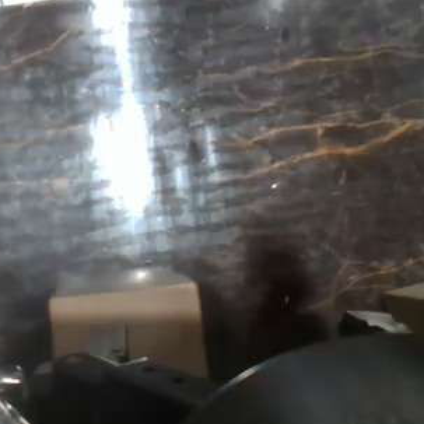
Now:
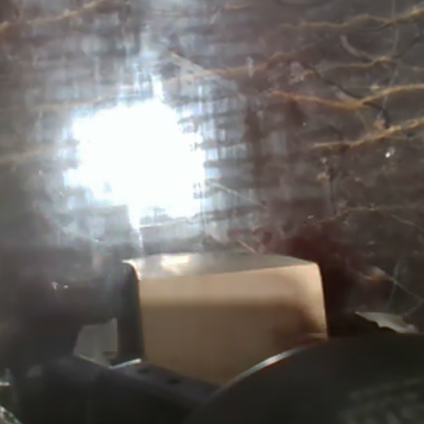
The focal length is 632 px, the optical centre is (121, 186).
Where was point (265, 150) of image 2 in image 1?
[170, 183]
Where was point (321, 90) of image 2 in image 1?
[217, 131]
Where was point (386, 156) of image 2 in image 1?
[273, 187]
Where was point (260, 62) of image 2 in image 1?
[166, 108]
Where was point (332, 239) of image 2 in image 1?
[228, 259]
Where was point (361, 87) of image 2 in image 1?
[251, 129]
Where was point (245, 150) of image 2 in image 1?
[154, 183]
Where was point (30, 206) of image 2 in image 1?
out of view
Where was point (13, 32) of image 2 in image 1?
out of view
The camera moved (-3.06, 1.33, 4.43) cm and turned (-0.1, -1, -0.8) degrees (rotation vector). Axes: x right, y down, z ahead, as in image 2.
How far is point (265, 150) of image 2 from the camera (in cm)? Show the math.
In image 1: (170, 183)
Lens distortion: small
Corrected for the turn = (170, 183) rotated by (0.1, 1, 0.8) degrees = (181, 183)
Shift in x = 181 - 265 = -84 px
Pixels from centre = 181 - 121 = 60 px
Depth = (focal length * move right - pixels from centre * move ahead) / shift = (632 * (-3.06) - 60 * 4.43) / (-84) = (-1933.92 - 265.8) / (-84) = -2199.72 / (-84) = 26.2 cm
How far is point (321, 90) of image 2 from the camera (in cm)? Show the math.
In image 1: (217, 131)
Lens distortion: small
Corrected for the turn = (217, 131) rotated by (0.1, 1, 0.8) degrees = (229, 131)
Shift in x = 229 - 321 = -92 px
Pixels from centre = 229 - 121 = 108 px
Depth = (focal length * move right - pixels from centre * move ahead) / shift = (632 * (-3.06) - 108 * 4.43) / (-92) = (-1933.92 - 478.44) / (-92) = -2412.36 / (-92) = 26.2 cm
